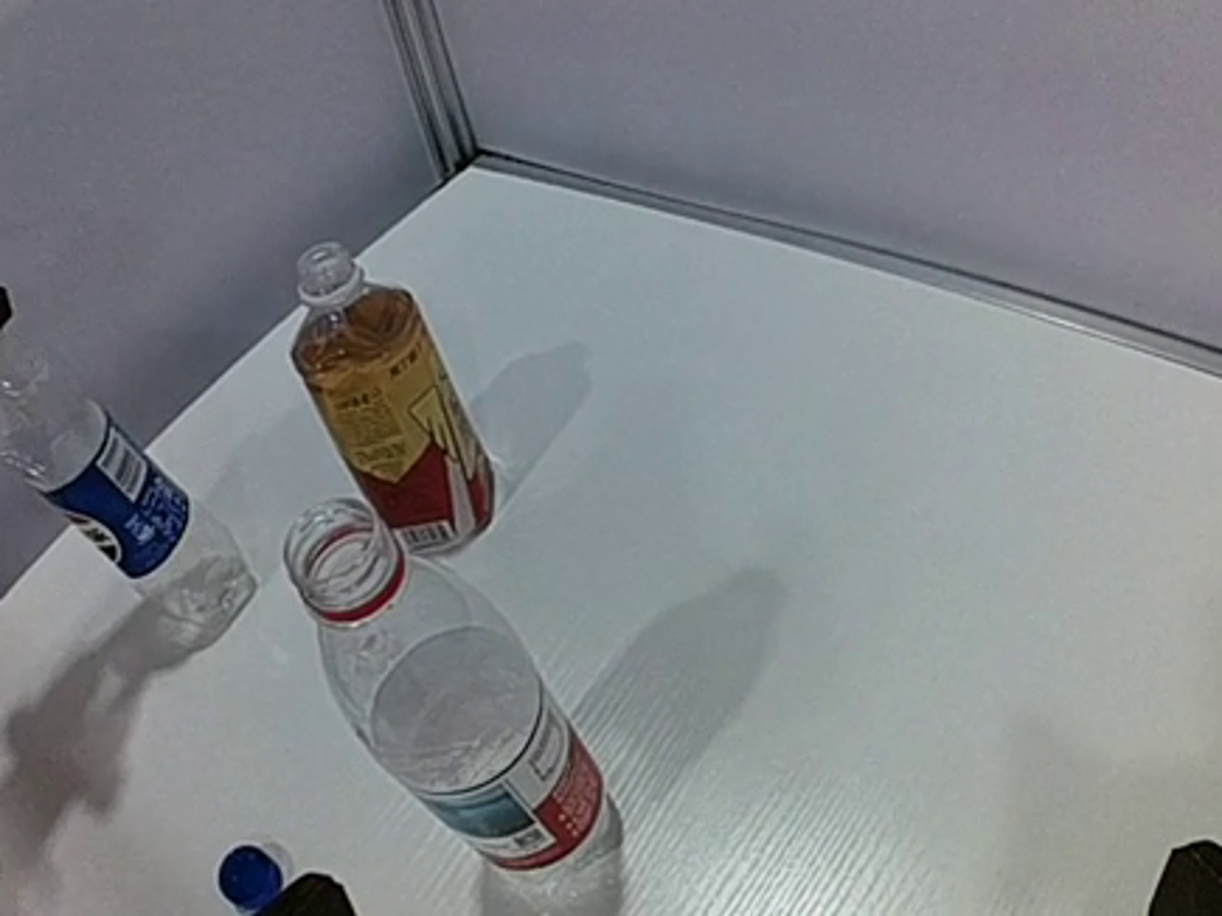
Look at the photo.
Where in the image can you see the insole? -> no insole visible
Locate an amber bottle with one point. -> (x=394, y=414)
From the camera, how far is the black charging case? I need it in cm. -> black charging case not found
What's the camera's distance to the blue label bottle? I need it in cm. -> roughly 42.7 centimetres
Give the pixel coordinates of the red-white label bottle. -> (x=464, y=723)
